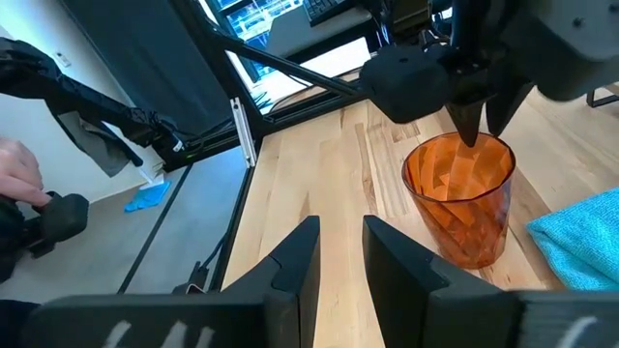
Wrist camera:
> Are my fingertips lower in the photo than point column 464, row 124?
Yep
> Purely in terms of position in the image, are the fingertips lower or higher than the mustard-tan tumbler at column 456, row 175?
Lower
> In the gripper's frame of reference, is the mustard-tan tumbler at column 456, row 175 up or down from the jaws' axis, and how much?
4.9 cm down
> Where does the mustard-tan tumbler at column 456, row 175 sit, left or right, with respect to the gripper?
Right
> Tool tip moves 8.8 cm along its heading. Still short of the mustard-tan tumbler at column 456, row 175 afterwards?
Yep
